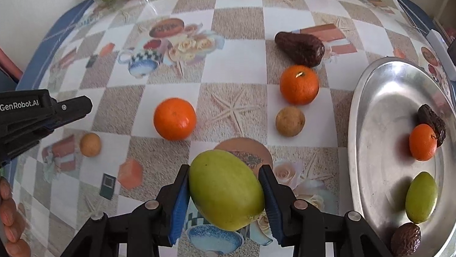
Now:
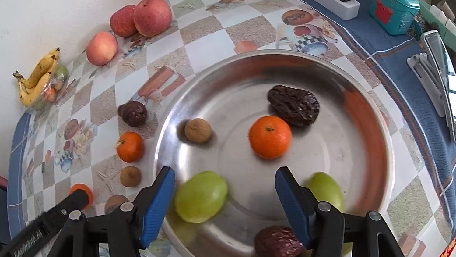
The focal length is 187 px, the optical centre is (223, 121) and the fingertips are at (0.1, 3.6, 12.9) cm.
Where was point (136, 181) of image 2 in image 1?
[297, 131]
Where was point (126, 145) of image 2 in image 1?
[307, 82]
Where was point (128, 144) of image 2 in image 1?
[309, 83]
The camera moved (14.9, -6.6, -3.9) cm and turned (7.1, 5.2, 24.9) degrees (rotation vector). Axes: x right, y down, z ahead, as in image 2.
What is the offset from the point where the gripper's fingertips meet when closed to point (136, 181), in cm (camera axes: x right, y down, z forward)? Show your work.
In image 1: (297, 131)
Lens distortion: too large to triangulate
Estimated depth ≈ 18.8 cm
Right of the camera ≈ -9.8 cm
Down from the camera ≈ 6.8 cm
Offset = (right, down, depth) - fingertips = (-9.8, 6.8, 18.8) - (0.1, 3.6, 12.9) = (-9.9, 3.2, 5.9) cm
Is that point where the fingertips would close? no
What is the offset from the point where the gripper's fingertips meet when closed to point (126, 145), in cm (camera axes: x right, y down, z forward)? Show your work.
In image 1: (307, 82)
Lens distortion: too large to triangulate
Estimated depth ≈ 18.9 cm
Right of the camera ≈ -10.9 cm
Down from the camera ≈ 2.6 cm
Offset = (right, down, depth) - fingertips = (-10.9, 2.6, 18.9) - (0.1, 3.6, 12.9) = (-11.0, -1.0, 6.0) cm
Is that point where the fingertips would close? no
